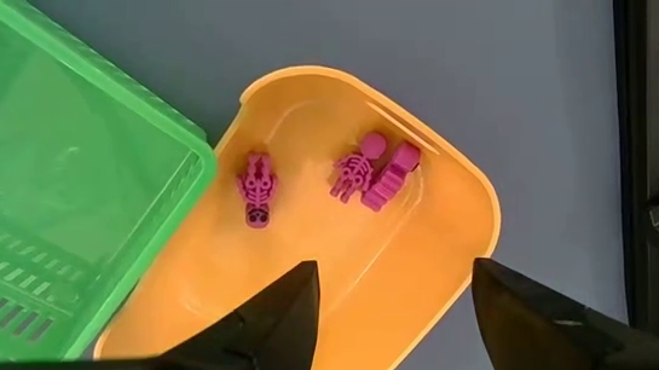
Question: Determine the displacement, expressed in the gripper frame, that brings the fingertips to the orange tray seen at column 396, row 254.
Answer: right by 9 millimeters / down by 30 millimeters / forward by 80 millimeters

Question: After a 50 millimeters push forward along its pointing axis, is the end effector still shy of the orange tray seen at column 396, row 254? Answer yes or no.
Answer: yes

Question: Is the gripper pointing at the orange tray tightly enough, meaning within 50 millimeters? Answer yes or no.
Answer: yes

